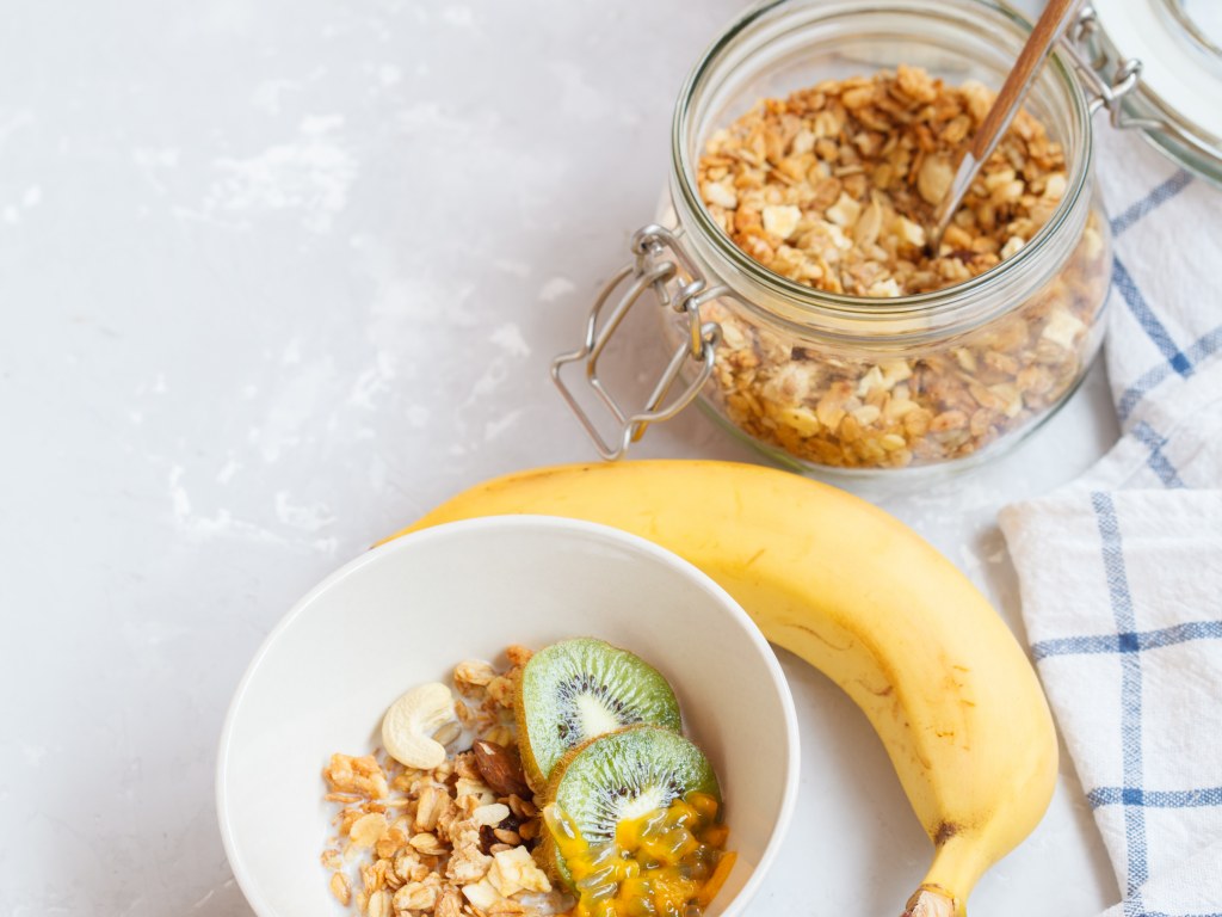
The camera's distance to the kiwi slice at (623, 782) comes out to 47.8 cm.
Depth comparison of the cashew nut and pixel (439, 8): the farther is pixel (439, 8).
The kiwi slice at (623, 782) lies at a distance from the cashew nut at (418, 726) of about 5.8 cm.
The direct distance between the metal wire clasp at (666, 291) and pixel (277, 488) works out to 12.3 cm.
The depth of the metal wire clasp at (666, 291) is 52.2 cm.
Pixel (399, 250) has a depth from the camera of 58.8 cm.
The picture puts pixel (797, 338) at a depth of 51.0 cm.
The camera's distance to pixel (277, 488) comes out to 55.8 cm.
